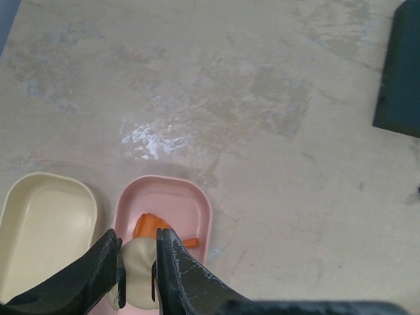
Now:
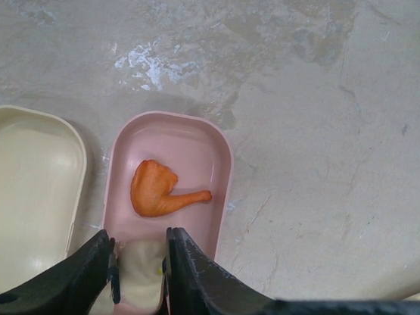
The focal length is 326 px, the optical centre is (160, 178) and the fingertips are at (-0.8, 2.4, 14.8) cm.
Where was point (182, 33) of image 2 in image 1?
[173, 116]
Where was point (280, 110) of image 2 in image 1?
[254, 173]
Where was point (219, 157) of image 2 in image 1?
[204, 210]
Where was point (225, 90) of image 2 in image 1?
[208, 158]
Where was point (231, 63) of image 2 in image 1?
[212, 137]
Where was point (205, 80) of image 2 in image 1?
[192, 150]
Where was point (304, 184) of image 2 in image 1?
[279, 233]
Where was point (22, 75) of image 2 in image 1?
[52, 150]
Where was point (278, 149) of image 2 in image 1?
[254, 204]
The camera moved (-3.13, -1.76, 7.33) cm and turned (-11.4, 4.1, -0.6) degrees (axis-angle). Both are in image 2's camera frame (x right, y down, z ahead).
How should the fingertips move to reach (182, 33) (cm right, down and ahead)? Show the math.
In image 1: (173, 116)
Lens distortion: small
Without the rotation = (173, 116) rotated by (11.4, -4.1, 0.6) degrees = (151, 45)
Shift in x = 151 - 182 = -31 px
Pixels from centre = 151 - 160 = -9 px
Depth = (focal length · move right - pixels from centre · move ahead) / shift = (326 · (-3.13) - (-9) · 7.33) / (-31) = (-1020.38 - (-65.97)) / (-31) = -954.41 / (-31) = 30.8 cm
Right of the camera = (x - centre x) · depth / focal length = (182 - 160) · 30.8 / 326 = 2.1 cm
Down from the camera = (y - centre y) · depth / focal length = (33 - 178) · 30.8 / 326 = -13.7 cm
Offset = (right, down, depth) - fingertips = (2.1, -13.7, 30.8) - (-0.8, 2.4, 14.8) = (2.9, -16.1, 16.0) cm
Between the fingers? no
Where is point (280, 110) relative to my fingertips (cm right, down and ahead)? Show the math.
In image 1: (254, 173)
Lens distortion: small
Without the rotation = (254, 173) rotated by (11.4, -4.1, 0.6) degrees = (231, 109)
Shift in x = 231 - 280 = -49 px
Pixels from centre = 231 - 160 = 71 px
Depth = (focal length · move right - pixels from centre · move ahead) / shift = (326 · (-3.13) - 71 · 7.33) / (-49) = (-1020.38 - 520.43) / (-49) = -1540.81 / (-49) = 31.4 cm
Right of the camera = (x - centre x) · depth / focal length = (280 - 160) · 31.4 / 326 = 11.6 cm
Down from the camera = (y - centre y) · depth / focal length = (110 - 178) · 31.4 / 326 = -6.5 cm
Offset = (right, down, depth) - fingertips = (11.6, -6.5, 31.4) - (-0.8, 2.4, 14.8) = (12.4, -8.9, 16.6) cm
Between the fingers? no
